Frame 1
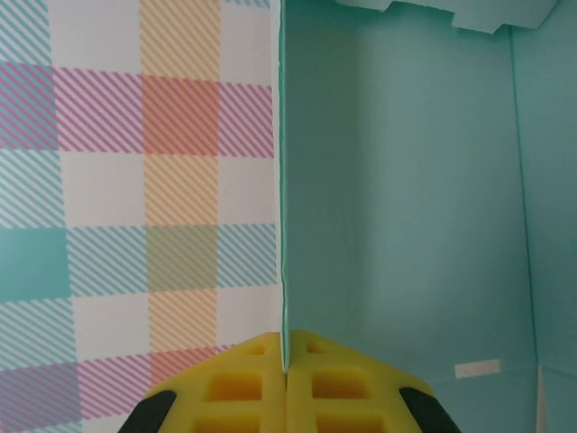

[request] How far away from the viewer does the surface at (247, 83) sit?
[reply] 428 millimeters
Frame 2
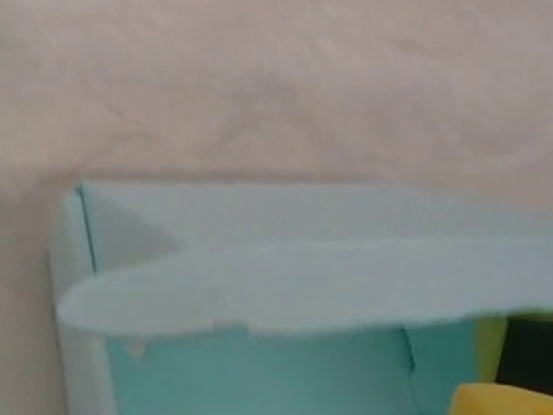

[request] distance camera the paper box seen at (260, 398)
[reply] 306 millimeters
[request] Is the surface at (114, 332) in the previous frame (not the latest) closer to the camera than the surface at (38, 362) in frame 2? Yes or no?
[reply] no
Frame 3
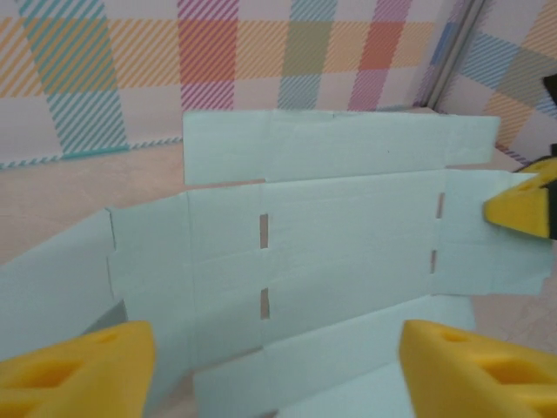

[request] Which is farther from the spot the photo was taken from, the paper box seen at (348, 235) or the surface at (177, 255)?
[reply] the paper box seen at (348, 235)
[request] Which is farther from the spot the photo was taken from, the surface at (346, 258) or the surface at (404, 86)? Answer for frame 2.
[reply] the surface at (404, 86)
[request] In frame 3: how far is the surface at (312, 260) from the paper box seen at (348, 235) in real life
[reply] 29 millimeters
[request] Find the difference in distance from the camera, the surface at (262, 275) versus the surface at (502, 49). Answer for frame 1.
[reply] 364 millimeters
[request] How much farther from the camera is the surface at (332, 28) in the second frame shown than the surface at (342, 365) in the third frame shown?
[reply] 206 millimeters
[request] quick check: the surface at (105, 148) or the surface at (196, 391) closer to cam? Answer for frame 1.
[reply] the surface at (196, 391)
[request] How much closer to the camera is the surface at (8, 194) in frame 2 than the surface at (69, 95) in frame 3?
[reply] 137 millimeters
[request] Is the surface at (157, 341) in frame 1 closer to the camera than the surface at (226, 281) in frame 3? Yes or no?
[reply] no
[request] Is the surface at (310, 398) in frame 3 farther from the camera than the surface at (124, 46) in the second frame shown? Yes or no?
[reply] no
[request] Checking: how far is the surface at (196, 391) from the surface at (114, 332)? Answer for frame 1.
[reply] 443 millimeters
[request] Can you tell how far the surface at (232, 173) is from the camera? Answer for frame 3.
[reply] 175 millimeters
